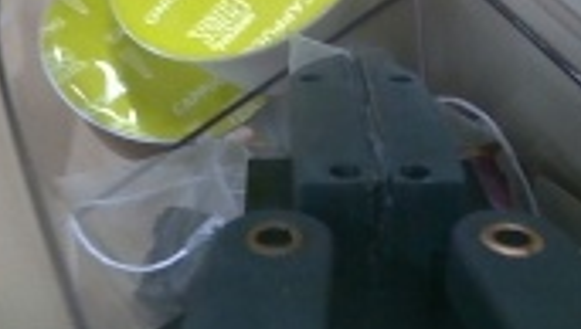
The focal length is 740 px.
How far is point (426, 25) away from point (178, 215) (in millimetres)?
60

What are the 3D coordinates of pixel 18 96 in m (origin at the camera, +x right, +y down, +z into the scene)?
(-0.105, -0.027, 0.285)

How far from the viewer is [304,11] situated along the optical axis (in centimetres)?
12.2

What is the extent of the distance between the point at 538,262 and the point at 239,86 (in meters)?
0.074

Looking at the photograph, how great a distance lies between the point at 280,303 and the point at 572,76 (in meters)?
0.066

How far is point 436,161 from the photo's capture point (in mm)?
85

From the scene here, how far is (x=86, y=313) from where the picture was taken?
229 mm

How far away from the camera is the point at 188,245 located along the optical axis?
0.106 m

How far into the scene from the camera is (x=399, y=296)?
84mm

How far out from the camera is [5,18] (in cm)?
31.1

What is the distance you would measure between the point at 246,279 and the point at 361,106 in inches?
1.47

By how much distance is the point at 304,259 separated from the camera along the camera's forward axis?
7.1cm

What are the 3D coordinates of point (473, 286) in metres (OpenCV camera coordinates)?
(0.017, 0.011, 0.069)

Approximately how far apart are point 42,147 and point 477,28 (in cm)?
19.0

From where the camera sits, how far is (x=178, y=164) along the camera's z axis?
0.453ft

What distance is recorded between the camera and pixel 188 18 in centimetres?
12.9

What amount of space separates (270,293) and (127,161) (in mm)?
82

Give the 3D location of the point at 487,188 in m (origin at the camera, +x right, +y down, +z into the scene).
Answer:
(0.024, 0.003, 0.092)
